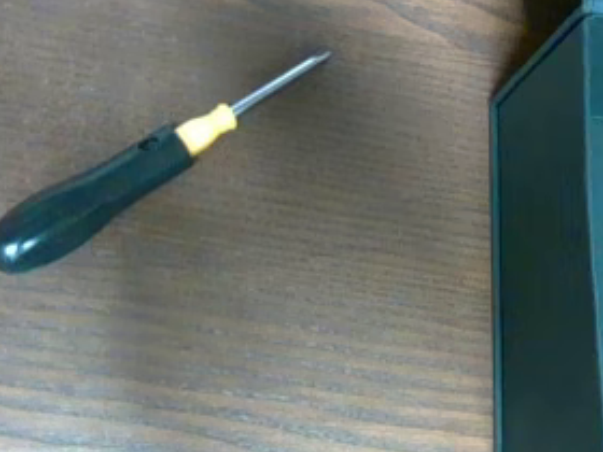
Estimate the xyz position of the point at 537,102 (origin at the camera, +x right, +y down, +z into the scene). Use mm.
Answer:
(92, -48, 268)

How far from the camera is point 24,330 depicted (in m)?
0.26

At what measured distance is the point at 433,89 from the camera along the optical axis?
309 millimetres

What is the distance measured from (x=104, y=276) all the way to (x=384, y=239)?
0.11 metres

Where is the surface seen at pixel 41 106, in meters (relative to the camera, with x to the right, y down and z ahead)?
(-0.097, -0.044, 0.282)

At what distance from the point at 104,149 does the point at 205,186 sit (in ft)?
0.13

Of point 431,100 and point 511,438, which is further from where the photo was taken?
point 431,100

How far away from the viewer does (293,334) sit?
0.27 m

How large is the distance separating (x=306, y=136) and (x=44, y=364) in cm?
13.3

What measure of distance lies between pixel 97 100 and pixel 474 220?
15.9 centimetres

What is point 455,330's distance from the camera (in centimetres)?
28.3

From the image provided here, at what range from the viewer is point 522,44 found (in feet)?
1.05

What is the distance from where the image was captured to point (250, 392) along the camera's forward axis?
0.27 meters

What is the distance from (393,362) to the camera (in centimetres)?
27.7

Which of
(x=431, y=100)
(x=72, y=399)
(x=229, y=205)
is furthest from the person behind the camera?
(x=431, y=100)

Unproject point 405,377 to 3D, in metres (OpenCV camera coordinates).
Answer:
(0.042, 0.061, 0.276)

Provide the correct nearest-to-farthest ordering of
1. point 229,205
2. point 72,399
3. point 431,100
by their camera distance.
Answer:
point 72,399, point 229,205, point 431,100

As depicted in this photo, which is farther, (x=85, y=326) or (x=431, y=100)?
(x=431, y=100)

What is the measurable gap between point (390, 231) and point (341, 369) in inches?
2.39

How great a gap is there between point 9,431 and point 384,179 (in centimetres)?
17.0

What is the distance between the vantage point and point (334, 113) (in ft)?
0.98

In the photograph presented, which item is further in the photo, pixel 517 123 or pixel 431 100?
pixel 431 100

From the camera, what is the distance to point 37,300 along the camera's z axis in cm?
26.4
